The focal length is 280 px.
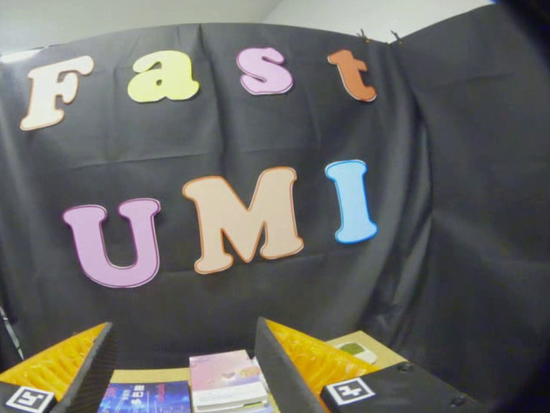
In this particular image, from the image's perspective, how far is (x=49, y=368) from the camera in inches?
2.34

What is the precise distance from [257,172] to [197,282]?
0.446m

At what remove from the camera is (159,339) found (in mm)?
763

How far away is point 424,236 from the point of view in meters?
1.096

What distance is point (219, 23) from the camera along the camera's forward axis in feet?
3.074

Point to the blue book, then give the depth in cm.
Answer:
(144, 400), 45.0 cm

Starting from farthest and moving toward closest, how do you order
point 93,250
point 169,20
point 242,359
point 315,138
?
point 169,20 > point 315,138 > point 93,250 > point 242,359

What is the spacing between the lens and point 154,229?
2.581 feet

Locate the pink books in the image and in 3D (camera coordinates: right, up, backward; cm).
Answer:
[226, 380], at (-7.6, -45.0, -51.9)

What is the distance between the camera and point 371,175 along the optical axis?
1.053 meters

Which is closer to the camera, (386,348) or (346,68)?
(386,348)

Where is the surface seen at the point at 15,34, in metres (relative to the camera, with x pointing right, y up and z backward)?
(-1.313, 1.217, -0.762)

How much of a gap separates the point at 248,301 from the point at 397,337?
0.780 metres

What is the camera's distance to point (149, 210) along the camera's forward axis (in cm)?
78.6

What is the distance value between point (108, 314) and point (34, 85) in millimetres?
1032

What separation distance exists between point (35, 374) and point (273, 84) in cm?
108.7

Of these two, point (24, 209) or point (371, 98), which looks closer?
point (24, 209)

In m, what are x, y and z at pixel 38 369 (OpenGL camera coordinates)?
(-0.078, -0.069, -0.056)

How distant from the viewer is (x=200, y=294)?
2.678 ft
